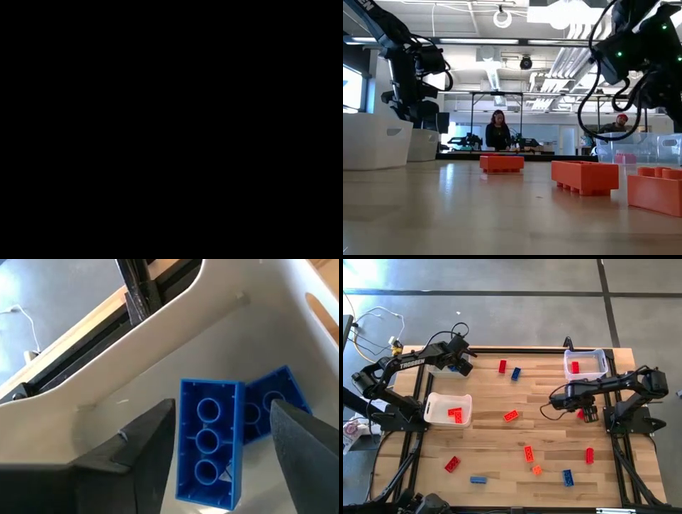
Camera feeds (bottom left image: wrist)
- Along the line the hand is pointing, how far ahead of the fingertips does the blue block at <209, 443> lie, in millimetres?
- The blue block at <209, 443> is 24 millimetres ahead.
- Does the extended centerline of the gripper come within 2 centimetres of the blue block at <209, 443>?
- No.
